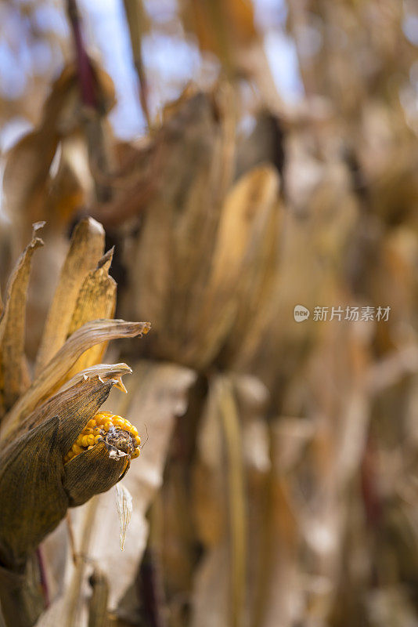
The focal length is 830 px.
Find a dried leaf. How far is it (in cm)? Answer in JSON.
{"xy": [70, 287], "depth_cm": 47.9}
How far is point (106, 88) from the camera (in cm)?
65.6
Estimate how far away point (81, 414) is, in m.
0.416
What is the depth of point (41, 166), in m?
0.680
